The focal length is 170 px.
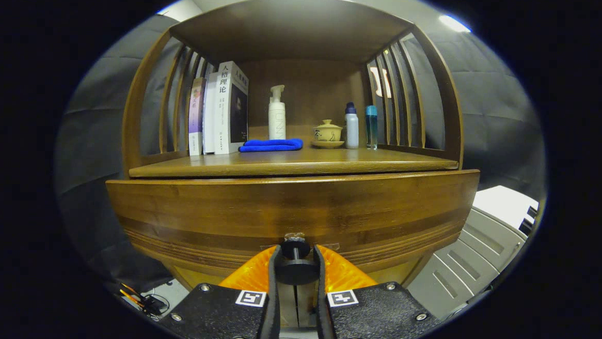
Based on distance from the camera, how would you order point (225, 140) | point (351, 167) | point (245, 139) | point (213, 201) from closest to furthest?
1. point (213, 201)
2. point (351, 167)
3. point (225, 140)
4. point (245, 139)

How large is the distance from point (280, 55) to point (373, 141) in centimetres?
42.3

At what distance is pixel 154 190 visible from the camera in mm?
144

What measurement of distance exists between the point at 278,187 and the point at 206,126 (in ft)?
0.977

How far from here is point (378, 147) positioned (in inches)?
17.47

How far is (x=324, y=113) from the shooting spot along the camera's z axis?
1.628 ft

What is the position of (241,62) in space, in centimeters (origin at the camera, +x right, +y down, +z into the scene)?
(-19.7, -42.0, 43.7)

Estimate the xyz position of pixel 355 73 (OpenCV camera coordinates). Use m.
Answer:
(0.189, -0.381, 0.468)

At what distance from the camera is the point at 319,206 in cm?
15.6

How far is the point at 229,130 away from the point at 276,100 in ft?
0.488

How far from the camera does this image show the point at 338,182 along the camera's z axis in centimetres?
15.4

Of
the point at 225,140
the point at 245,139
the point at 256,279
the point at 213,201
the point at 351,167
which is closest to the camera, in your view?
the point at 256,279

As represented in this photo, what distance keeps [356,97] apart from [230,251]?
56.6 centimetres

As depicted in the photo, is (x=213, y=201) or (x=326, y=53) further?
(x=326, y=53)

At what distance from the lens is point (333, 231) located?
0.528 feet

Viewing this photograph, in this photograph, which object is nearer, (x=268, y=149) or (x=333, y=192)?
(x=333, y=192)

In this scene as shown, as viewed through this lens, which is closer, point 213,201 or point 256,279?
point 256,279

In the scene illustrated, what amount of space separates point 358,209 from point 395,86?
1.270 feet

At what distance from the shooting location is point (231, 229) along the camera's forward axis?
0.506 feet

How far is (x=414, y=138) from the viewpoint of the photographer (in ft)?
0.983

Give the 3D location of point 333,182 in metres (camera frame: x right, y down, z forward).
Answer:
(0.030, 0.014, 0.153)

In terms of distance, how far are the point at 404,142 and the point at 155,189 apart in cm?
47.3

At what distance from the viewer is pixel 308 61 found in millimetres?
454
